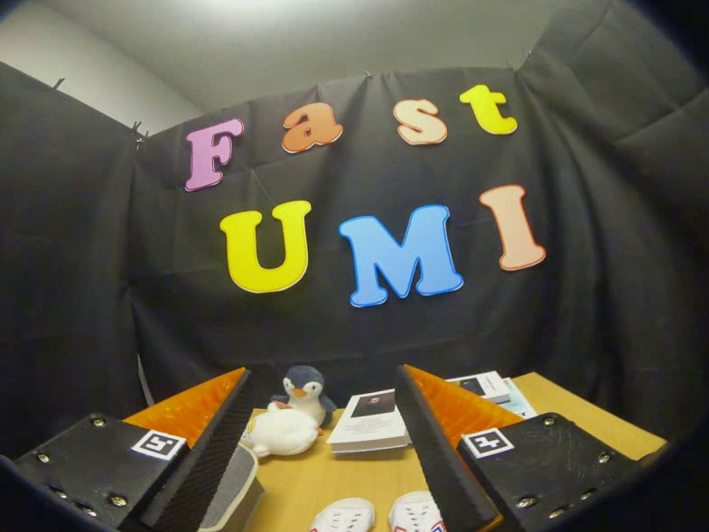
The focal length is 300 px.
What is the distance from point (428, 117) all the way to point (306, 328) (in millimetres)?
961

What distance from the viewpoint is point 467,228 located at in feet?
2.928

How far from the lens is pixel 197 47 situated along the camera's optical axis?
1.613 m

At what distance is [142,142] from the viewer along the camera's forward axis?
3.375ft

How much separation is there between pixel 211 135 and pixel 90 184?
574 mm

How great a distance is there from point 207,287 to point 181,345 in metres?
0.299

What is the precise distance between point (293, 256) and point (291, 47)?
231.9 centimetres

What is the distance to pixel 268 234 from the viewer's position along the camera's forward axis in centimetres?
97.1

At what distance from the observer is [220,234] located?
0.993m

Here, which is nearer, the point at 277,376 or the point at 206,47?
the point at 277,376

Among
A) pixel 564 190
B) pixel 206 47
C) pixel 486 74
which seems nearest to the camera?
pixel 564 190

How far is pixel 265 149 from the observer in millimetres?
1020

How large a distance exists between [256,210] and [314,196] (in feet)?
0.707

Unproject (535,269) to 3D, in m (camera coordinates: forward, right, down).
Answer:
(0.841, 0.591, 0.019)

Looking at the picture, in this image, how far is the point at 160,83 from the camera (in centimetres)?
183.9

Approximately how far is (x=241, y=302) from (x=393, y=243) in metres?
0.556

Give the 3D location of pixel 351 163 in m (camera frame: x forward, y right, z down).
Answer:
(0.963, -0.004, -0.400)

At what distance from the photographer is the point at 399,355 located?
35.32 inches

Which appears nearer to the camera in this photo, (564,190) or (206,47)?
(564,190)

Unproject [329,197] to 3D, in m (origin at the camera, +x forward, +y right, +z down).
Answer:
(0.963, -0.082, -0.263)

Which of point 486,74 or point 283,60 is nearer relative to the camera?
point 486,74

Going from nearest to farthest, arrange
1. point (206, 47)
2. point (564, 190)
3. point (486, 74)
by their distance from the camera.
point (564, 190) → point (486, 74) → point (206, 47)

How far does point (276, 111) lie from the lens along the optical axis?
3.406 ft
